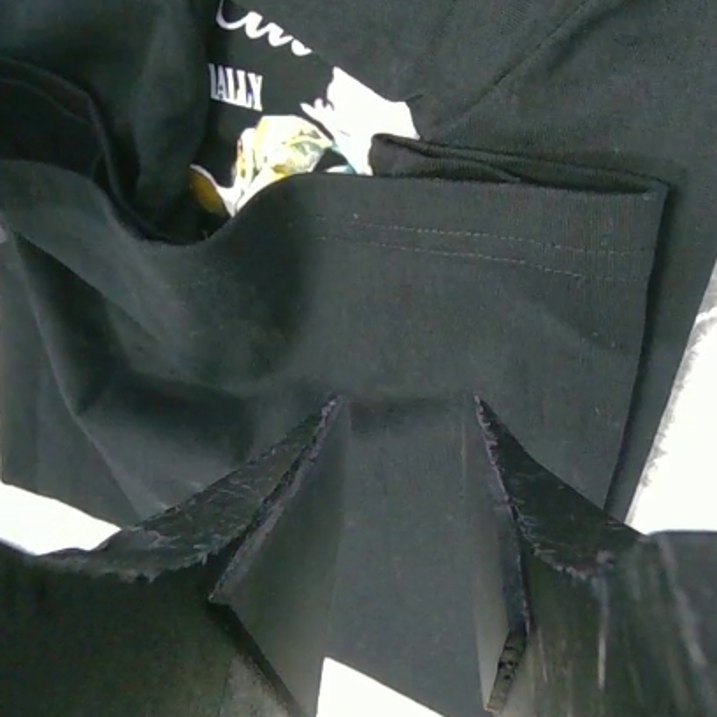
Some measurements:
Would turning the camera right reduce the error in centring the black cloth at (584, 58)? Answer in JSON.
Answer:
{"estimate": "yes"}
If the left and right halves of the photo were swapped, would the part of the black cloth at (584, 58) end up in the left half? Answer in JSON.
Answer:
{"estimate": "yes"}
